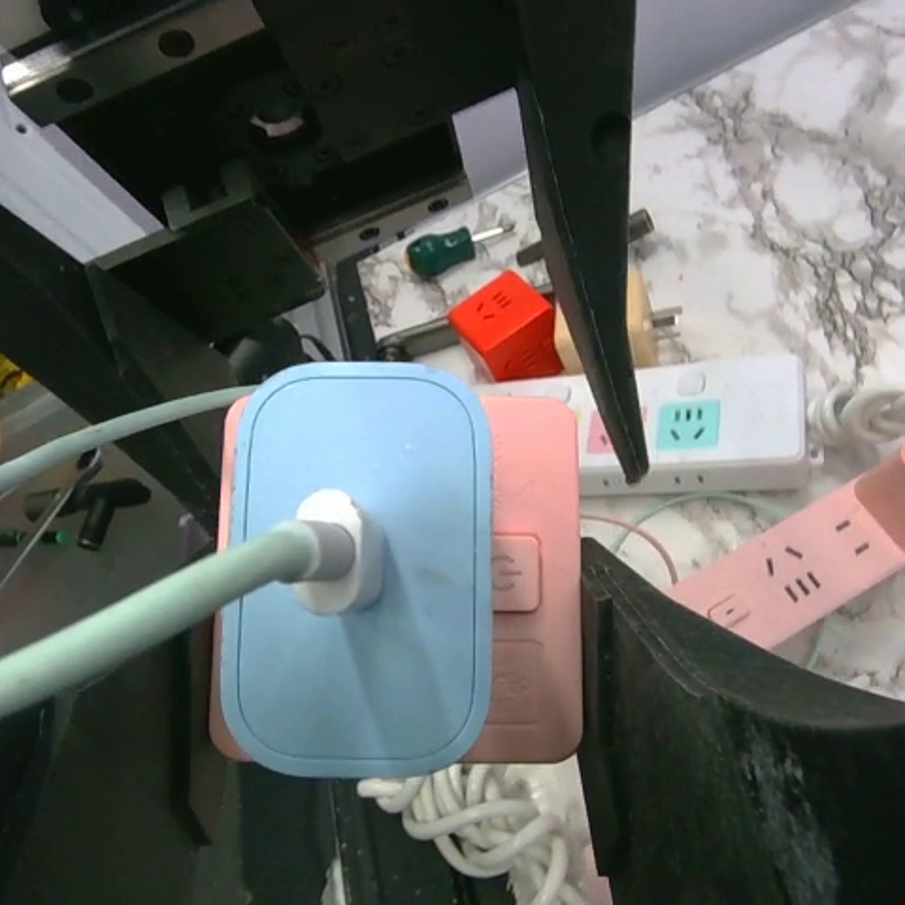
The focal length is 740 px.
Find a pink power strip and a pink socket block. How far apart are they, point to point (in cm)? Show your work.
Pink power strip: pixel (806, 566), depth ≈ 33.8 cm
Pink socket block: pixel (534, 724), depth ≈ 11.1 cm
Gap in the image plane ≈ 15.5 cm
Depth gap = 33.8 - 11.1 = 22.7 cm
Distance = √(gap in the image plane² + depth gap²) = √(15.5² + 22.7²) = 27.5 cm
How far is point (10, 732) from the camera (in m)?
0.06
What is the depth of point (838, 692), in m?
0.07
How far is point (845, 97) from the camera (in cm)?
58.1
